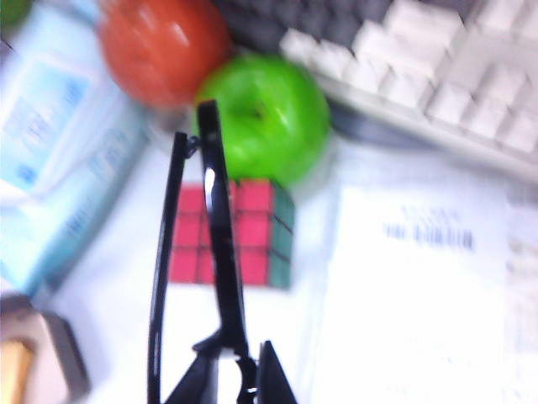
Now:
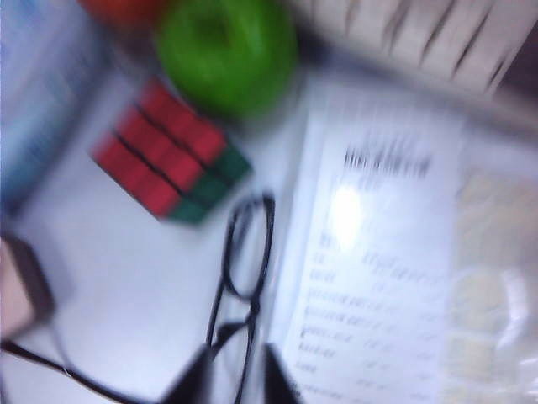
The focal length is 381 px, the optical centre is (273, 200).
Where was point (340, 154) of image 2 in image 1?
[376, 225]
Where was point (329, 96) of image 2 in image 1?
[363, 167]
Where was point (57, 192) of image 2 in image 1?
[95, 265]
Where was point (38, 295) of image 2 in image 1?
[73, 373]
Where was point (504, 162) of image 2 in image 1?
out of view
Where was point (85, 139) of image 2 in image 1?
[123, 212]
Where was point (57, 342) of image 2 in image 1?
out of view
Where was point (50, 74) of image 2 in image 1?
[93, 155]
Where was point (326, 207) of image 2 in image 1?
[365, 283]
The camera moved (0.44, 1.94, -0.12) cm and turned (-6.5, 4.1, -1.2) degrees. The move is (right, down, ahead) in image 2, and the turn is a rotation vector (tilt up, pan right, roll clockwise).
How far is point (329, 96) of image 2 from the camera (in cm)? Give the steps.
In image 1: (363, 167)
Lens distortion: small
Without the rotation = (363, 167) rotated by (6.5, -4.1, 1.2) degrees = (337, 125)
Parallax in y = 125 - 96 = 29 px
Pixels from centre = 125 - 200 = -75 px
Depth = (focal length · move down - pixels from centre · move ahead) / parallax = (381 · 1.94 - (-75) · (-0.12)) / 29 = (739.14 - 9) / 29 = 730.14 / 29 = 25.2 cm
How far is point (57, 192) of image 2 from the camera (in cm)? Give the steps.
In image 1: (95, 265)
Lens distortion: small
Without the rotation = (95, 265) rotated by (6.5, -4.1, 1.2) degrees = (62, 219)
Parallax in y = 219 - 192 = 27 px
Pixels from centre = 219 - 200 = 19 px
Depth = (focal length · move down - pixels from centre · move ahead) / parallax = (381 · 1.94 - 19 · (-0.12)) / 27 = (739.14 - (-2.28)) / 27 = 741.42 / 27 = 27.5 cm
